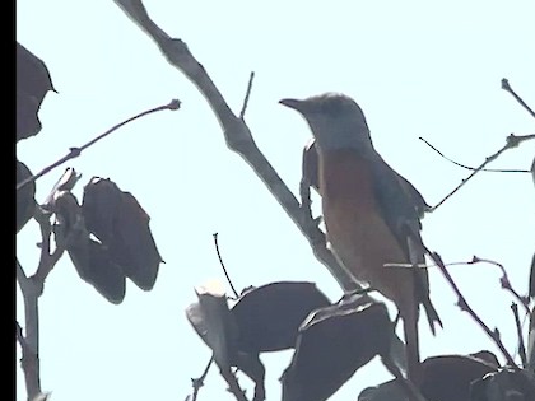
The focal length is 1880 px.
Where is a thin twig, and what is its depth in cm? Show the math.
Location: (91, 143)
Opposite edges: (17, 185), (177, 99)
Size in the image = √((177 − 17)² + (185 − 99)²) = 182 px
Actual size ≈ 10.1 cm
Distance from the camera = focal length × actual size / size in the image = 1880 × 10.1 / 182 = 104.3 cm
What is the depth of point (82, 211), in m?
1.093
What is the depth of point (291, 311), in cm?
107.7
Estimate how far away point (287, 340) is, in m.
1.088
